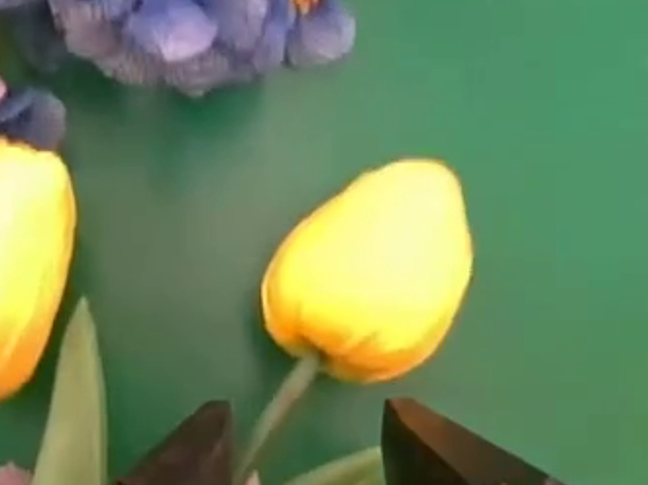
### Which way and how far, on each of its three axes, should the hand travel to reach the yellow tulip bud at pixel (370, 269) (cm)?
right: 1.4 cm / up: 2.3 cm / forward: 2.0 cm

